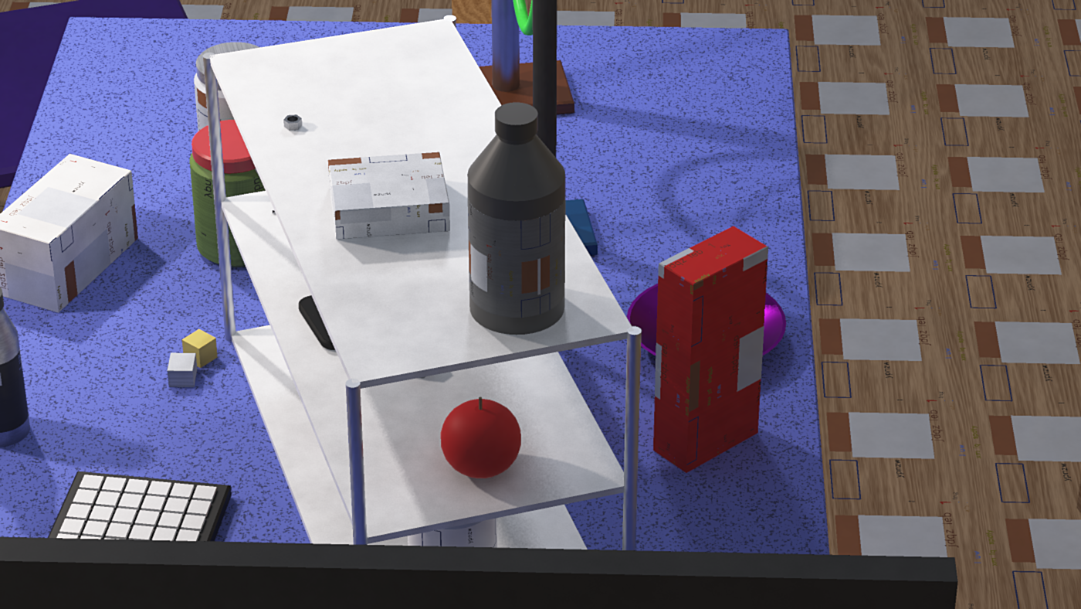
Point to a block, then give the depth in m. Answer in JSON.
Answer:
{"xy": [201, 347], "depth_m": 2.460}

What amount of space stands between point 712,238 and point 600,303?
0.876ft

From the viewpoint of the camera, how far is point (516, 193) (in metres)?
1.952

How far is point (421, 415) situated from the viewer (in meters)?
2.172

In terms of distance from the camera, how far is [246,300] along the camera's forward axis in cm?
255.5

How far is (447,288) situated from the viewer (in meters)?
2.065

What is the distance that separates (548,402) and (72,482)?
1.371 ft

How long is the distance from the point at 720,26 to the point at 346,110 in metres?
2.655

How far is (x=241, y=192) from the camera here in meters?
2.545

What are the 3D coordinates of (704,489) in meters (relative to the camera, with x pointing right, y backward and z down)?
(0.136, -2.332, 0.153)

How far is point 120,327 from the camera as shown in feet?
8.269

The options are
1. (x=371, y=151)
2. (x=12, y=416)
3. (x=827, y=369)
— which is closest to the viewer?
(x=371, y=151)

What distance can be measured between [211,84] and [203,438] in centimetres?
29.9

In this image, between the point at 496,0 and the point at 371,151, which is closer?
the point at 371,151

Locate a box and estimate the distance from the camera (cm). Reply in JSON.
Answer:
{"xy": [388, 195], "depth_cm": 211.9}

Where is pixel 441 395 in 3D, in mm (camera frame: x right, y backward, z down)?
(-77, -2193, 70)

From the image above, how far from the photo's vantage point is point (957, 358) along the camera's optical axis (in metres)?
4.072

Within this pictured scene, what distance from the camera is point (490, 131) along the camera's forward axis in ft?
7.360

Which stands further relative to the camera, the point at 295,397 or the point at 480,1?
the point at 480,1
